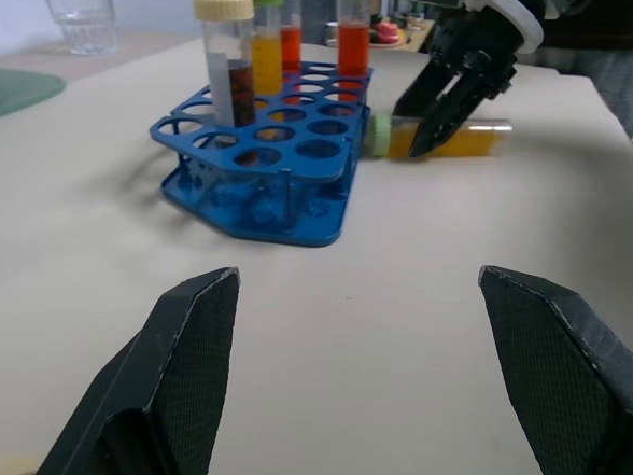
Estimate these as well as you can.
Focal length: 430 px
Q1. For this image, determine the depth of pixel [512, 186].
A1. About 32.1 centimetres.

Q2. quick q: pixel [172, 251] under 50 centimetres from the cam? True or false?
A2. True.

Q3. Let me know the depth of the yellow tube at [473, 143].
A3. About 36.1 centimetres.

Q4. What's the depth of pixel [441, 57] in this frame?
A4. About 33.6 centimetres.

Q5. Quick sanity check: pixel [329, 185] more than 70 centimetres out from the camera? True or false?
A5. False.

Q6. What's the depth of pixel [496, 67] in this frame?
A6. About 32.1 centimetres.

